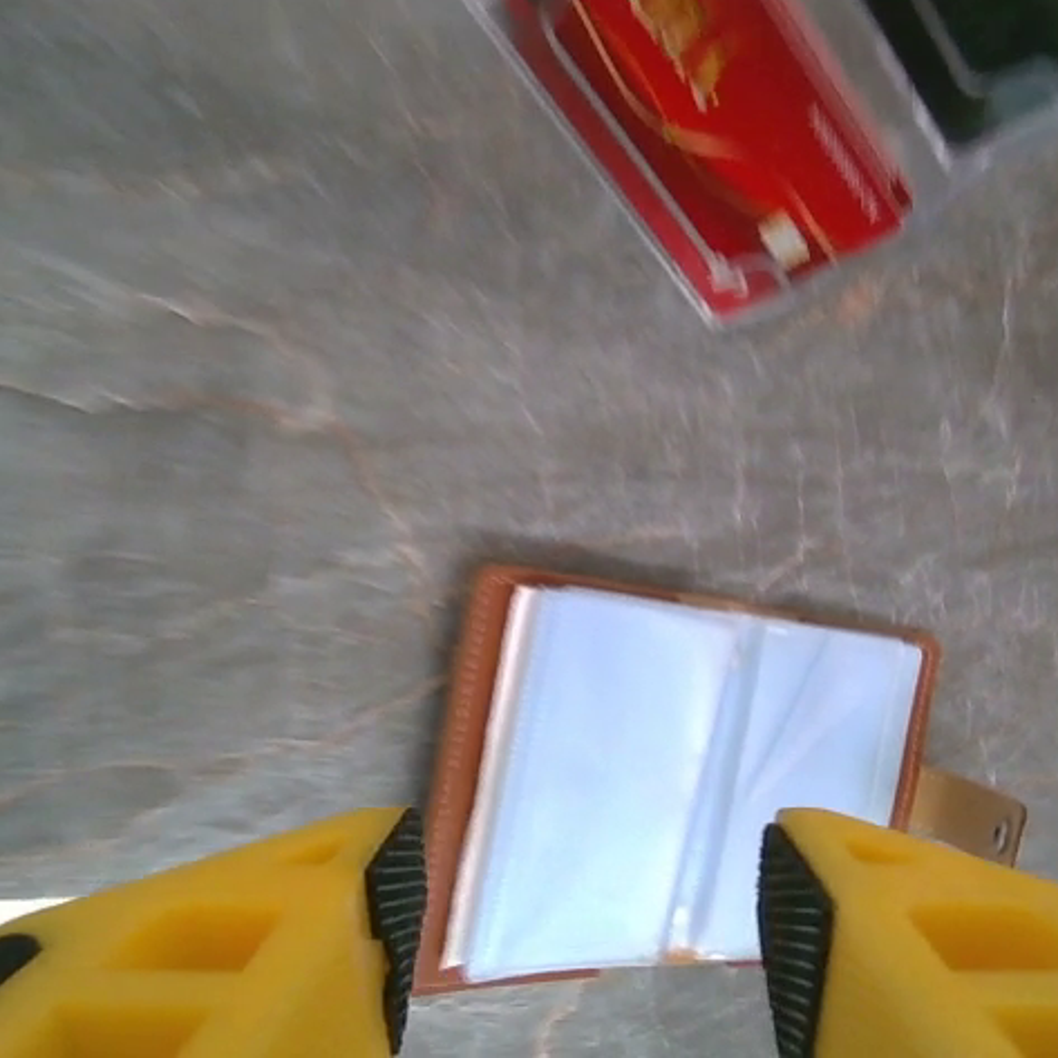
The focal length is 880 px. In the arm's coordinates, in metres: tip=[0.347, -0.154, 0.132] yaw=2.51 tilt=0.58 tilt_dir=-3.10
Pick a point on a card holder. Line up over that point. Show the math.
Card holder: pixel (681, 801)
Spot straight below the gripper: (352, 626)
Error right in the picture ≈ 0.081 m
Error up in the picture ≈ -0.053 m
Picture right, in the arm's axes = (cos(yaw), sin(yaw)) = (cos(2.51), sin(2.51)) = (-0.807, 0.590)
Picture up, in the arm's axes = (-sin(yaw), cos(yaw)) = (-0.590, -0.807)
Move = error right × picture right + error up × picture up = 0.081 × (-0.807, 0.590) + (-0.053) × (-0.590, -0.807) = (-0.034, 0.091) m
New position = tip + move = (0.347, -0.154) + (-0.034, 0.091) = (0.313, -0.063) m
Length of the move = √((-0.034)² + 0.091²) = 0.097 m
Lined up before moving (within 0.02 m)? 0.097 ≥ 0.02, so no
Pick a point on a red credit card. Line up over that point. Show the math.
Red credit card: pixel (737, 108)
Spot straight below the gripper: (352, 626)
Error right in the picture ≈ 0.080 m
Error up in the picture ≈ 0.114 m
Picture right, in the arm's axes = (cos(yaw), sin(yaw)) = (cos(2.51), sin(2.51)) = (-0.807, 0.590)
Picture up, in the arm's axes = (-sin(yaw), cos(yaw)) = (-0.590, -0.807)
Move = error right × picture right + error up × picture up = 0.080 × (-0.807, 0.590) + 0.114 × (-0.590, -0.807) = (-0.132, -0.045) m
New position = tip + move = (0.347, -0.154) + (-0.132, -0.045) = (0.215, -0.199) m
Length of the move = √((-0.132)² + (-0.045)²) = 0.139 m
Lined up before moving (within 0.02 m)? 0.139 ≥ 0.02, so no
